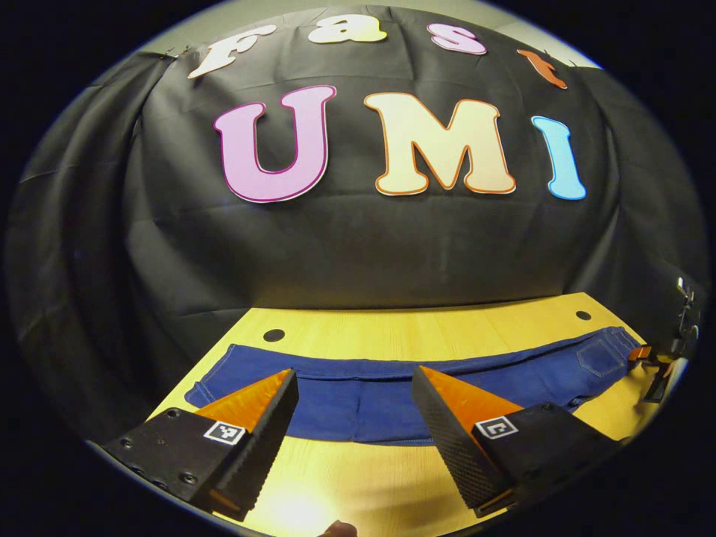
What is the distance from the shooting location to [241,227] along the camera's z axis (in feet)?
1.749

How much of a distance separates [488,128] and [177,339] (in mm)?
1201

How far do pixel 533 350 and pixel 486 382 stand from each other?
162 mm

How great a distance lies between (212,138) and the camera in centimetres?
43.0

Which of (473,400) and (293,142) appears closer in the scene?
(473,400)

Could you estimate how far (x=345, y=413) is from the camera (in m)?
0.316

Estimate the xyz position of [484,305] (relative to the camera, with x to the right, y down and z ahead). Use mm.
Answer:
(356, 116, 598)

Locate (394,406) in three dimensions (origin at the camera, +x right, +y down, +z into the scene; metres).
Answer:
(0.060, 0.253, 0.325)

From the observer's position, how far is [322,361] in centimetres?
44.7

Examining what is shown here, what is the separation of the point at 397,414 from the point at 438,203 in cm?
46.9

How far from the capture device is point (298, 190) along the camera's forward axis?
1.589 feet

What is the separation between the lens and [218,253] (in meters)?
0.567

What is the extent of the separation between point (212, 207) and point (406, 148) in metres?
0.489

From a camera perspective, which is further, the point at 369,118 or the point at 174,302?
the point at 174,302

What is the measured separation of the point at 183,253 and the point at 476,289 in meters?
0.827

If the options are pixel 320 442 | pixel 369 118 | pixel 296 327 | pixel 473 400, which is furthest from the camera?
pixel 296 327

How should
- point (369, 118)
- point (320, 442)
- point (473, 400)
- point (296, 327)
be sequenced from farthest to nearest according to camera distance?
point (296, 327) > point (369, 118) > point (320, 442) > point (473, 400)

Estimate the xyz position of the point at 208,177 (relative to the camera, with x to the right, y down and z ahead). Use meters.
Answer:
(-0.374, -0.264, 0.474)

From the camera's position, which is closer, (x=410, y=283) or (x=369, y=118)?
(x=369, y=118)

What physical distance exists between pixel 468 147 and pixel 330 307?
568mm

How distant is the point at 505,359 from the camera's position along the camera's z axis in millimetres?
389

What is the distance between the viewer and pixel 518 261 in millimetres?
530

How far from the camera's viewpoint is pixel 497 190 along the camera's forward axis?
1.498ft
